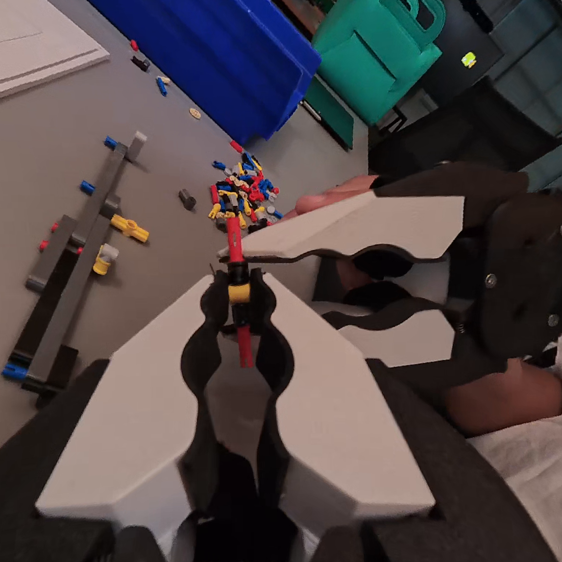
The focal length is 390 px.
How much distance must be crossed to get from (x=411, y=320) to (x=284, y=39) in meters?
0.550

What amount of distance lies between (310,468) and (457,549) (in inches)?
0.95

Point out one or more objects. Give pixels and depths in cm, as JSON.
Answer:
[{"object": "thin red axle", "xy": [244, 345], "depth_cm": 14.4}, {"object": "dark grey beam assembly", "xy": [73, 260], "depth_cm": 19.5}, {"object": "small black-and-yellow connector block", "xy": [238, 292], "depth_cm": 14.0}]

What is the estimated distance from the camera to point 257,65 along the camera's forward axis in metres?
0.425

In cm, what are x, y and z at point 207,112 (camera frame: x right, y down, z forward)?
(-8.5, -18.4, 46.2)

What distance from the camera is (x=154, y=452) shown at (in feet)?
0.222

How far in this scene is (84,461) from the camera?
2.54 inches

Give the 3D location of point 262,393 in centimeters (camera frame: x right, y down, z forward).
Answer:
(-1.2, 7.3, 24.2)

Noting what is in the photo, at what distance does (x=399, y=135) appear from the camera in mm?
1458

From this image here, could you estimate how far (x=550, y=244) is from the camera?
0.609 feet

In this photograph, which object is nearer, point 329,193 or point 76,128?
point 329,193

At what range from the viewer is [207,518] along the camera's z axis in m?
0.162

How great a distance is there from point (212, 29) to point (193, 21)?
0.066 feet

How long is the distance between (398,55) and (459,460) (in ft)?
4.544

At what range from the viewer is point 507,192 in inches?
7.09

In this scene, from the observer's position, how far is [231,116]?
459 mm
